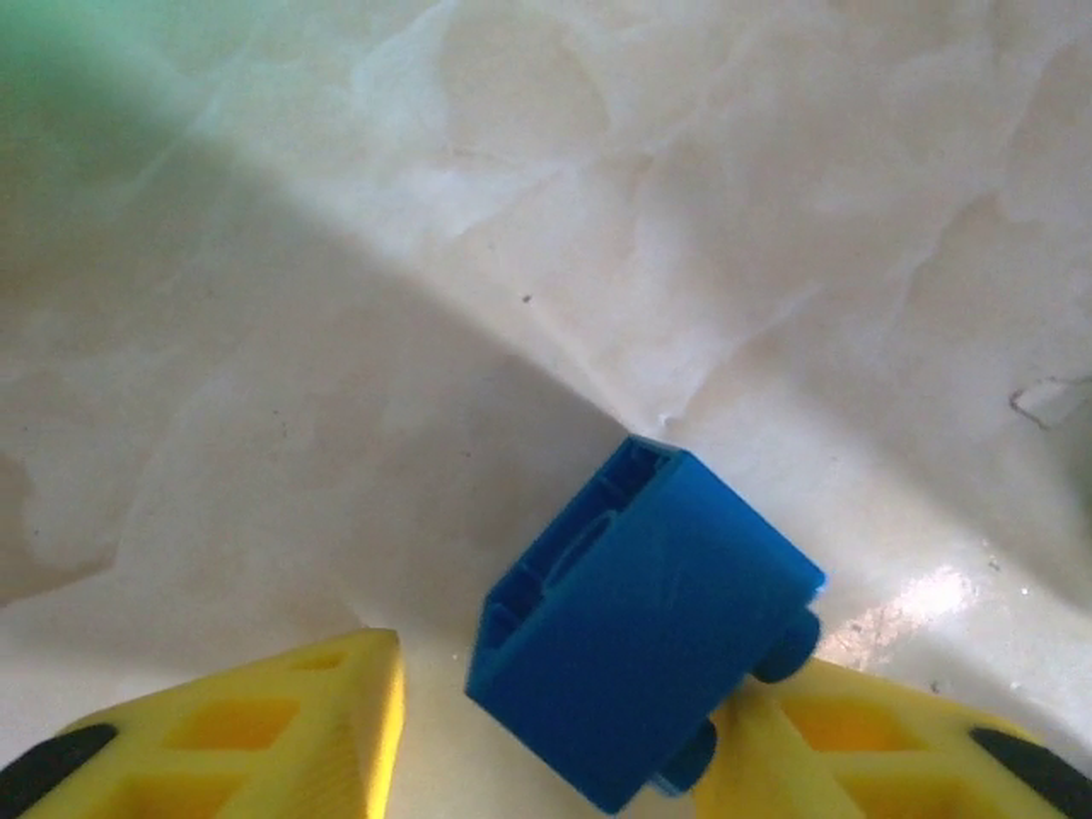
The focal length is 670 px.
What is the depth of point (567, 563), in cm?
7.7
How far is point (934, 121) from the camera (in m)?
0.094
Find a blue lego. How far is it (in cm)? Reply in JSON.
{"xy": [657, 592], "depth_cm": 6.8}
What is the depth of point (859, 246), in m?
0.094
